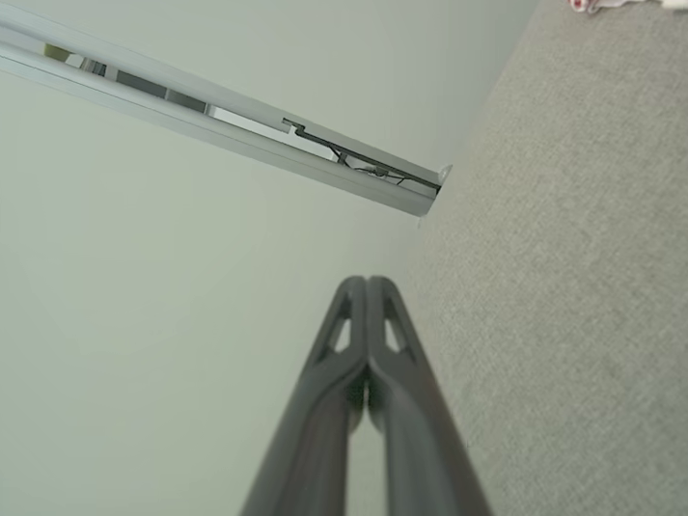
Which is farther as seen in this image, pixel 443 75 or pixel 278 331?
pixel 278 331

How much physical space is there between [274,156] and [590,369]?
25.72 inches

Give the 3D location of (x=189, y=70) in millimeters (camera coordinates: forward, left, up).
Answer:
(706, 220, 266)

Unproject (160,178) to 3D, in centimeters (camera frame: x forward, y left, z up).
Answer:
(75.9, 28.5, 12.2)

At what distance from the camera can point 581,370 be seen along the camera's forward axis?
178 mm

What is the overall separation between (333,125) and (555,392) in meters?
0.631

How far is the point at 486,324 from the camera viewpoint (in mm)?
251

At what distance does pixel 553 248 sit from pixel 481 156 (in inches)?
5.40

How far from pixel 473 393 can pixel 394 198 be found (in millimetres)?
596

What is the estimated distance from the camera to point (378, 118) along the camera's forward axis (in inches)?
29.58

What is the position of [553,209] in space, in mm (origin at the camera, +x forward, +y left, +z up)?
(233, -105, 25)

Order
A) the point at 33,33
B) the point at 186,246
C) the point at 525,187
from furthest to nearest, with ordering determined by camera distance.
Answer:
the point at 186,246
the point at 33,33
the point at 525,187

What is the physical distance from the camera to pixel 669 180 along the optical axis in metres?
0.173

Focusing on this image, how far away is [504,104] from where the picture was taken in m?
0.337

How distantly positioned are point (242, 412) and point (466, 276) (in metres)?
0.786

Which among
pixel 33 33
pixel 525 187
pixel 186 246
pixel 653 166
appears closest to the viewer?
pixel 653 166

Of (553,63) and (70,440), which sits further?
(70,440)

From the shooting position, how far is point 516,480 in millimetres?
188

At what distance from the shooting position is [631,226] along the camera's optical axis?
0.597 ft

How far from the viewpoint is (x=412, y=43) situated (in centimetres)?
71.0

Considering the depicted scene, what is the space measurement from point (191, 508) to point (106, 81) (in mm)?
908

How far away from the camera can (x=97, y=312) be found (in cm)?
84.0

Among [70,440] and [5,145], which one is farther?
[70,440]
